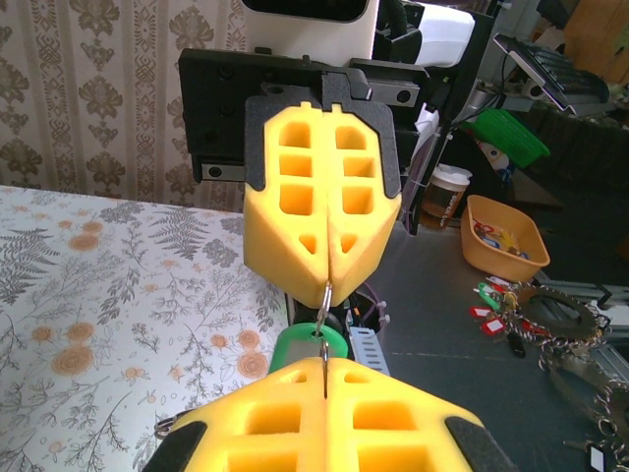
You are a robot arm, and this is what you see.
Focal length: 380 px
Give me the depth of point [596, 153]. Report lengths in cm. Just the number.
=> 362.7
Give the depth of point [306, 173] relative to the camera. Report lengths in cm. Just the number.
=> 12.7
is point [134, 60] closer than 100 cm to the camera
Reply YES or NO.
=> YES
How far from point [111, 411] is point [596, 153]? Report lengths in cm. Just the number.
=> 443.8
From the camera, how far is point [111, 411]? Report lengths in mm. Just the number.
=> 393
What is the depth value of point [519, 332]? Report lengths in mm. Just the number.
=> 639
